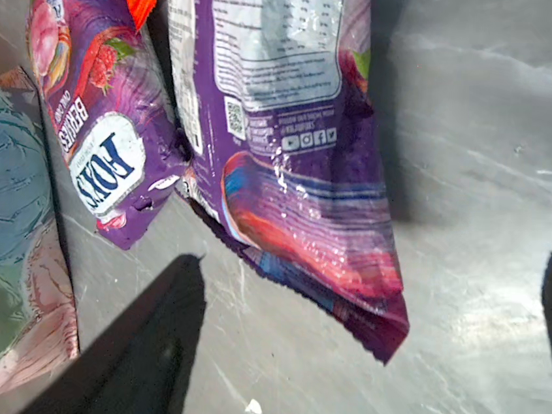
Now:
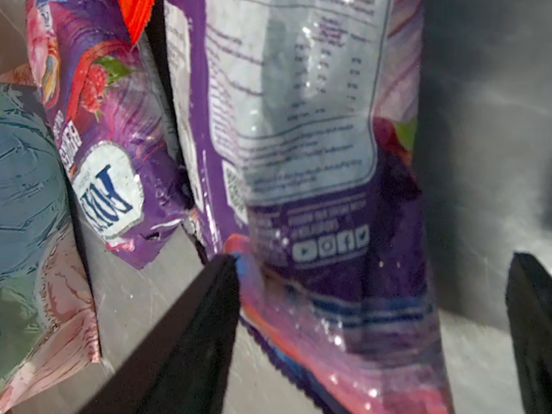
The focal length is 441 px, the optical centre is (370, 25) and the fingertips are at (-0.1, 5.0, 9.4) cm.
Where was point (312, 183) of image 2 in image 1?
[295, 96]
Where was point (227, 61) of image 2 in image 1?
[234, 10]
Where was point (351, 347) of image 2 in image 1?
[323, 214]
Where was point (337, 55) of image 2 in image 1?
[313, 2]
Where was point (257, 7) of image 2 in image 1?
out of view
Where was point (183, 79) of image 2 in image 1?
[188, 46]
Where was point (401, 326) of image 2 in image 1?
[360, 202]
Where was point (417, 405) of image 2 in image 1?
[373, 265]
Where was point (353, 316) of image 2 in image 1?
[325, 190]
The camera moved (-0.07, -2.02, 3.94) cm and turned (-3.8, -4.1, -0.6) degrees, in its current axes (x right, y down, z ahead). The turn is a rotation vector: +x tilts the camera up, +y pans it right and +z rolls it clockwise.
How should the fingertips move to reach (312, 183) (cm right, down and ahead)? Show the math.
Match in image 1: (295, 96)
Lens distortion: small
With the camera's turn undone = (295, 96) rotated by (3.8, 4.1, 0.6) degrees = (327, 65)
Disparity in y = 65 - 183 = -118 px
Pixels from centre = 65 - 25 = 40 px
Depth = (focal length * move down - pixels from centre * move ahead) / disparity = (441 * (-2.02) - 40 * 3.94) / (-118) = (-890.82 - 157.6) / (-118) = -1048.42 / (-118) = 8.9 cm
Right of the camera ≈ -1.2 cm
Down from the camera ≈ 3.0 cm
Offset = (right, down, depth) - fingertips = (-1.2, 3.0, 8.9) - (-0.1, 5.0, 9.4) = (-1.1, -2.0, -0.5) cm
Between the fingers? no
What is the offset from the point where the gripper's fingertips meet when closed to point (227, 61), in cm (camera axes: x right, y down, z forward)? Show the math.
Match in image 1: (234, 10)
Lens distortion: small
With the camera's turn undone = (234, 10) rotated by (3.8, 4.1, 0.6) degrees = (268, -20)
Disparity in y = -20 - 61 = -81 px
Pixels from centre = -20 - 25 = -45 px
Depth = (focal length * move down - pixels from centre * move ahead) / disparity = (441 * (-2.02) - (-45) * 3.94) / (-81) = (-890.82 - (-177.3)) / (-81) = -713.52 / (-81) = 8.8 cm
Right of the camera = (x - centre x) * depth / focal length = (227 - 370) * 8.8 / 441 = -2.9 cm
Down from the camera = (y - centre y) * depth / focal length = (61 - 25) * 8.8 / 441 = 0.7 cm
Offset = (right, down, depth) - fingertips = (-2.9, 0.7, 8.8) - (-0.1, 5.0, 9.4) = (-2.8, -4.3, -0.6) cm
Between the fingers? no
